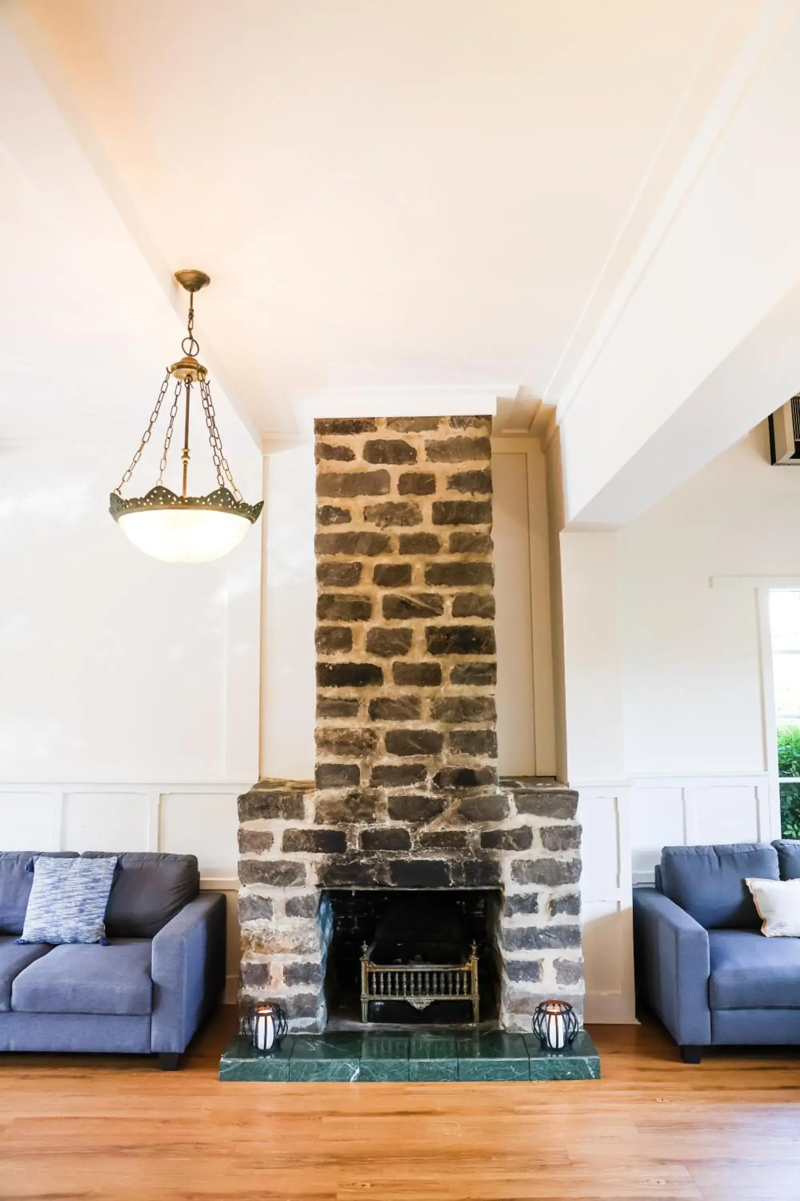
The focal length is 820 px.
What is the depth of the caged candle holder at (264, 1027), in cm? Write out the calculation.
Opposite edges: (264, 1001), (264, 1054)
True size: about 22.7 cm
Apparent size = 1054 - 1001 = 53 px
Depth = focal length * true size / apparent size = 820 * 22.7 / 53 = 351.2 cm
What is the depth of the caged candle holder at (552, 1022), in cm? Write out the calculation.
Opposite edges: (555, 1000), (555, 1052)
True size: about 21.9 cm
Apparent size = 1052 - 1000 = 52 px
Depth = focal length * true size / apparent size = 820 * 21.9 / 52 = 345.3 cm
